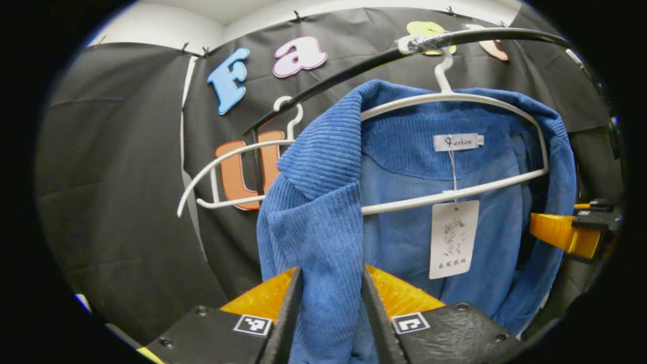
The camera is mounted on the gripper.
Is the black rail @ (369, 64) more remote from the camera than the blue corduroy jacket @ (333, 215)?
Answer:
yes
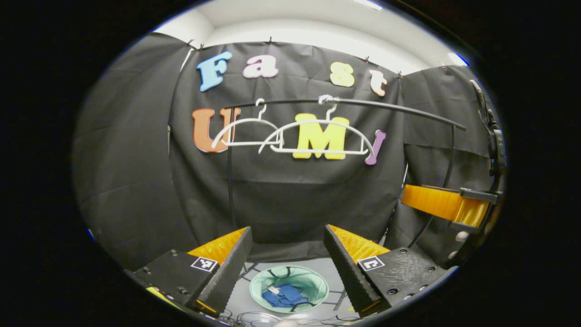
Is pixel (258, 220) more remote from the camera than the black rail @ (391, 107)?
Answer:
yes
